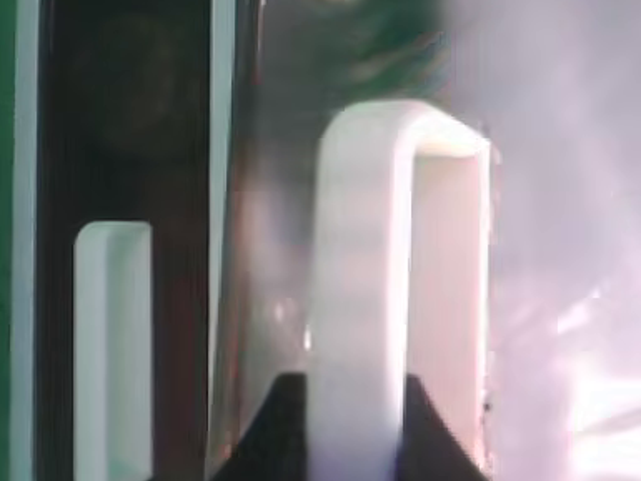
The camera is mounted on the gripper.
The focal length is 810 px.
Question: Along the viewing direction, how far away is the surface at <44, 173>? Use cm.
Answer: 34.7 cm

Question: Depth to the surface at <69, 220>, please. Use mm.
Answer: 343 mm

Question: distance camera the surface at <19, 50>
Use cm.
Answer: 35.0 cm

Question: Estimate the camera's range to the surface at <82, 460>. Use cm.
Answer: 30.3 cm

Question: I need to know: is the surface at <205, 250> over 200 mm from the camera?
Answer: Yes

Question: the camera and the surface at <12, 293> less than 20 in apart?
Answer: Yes

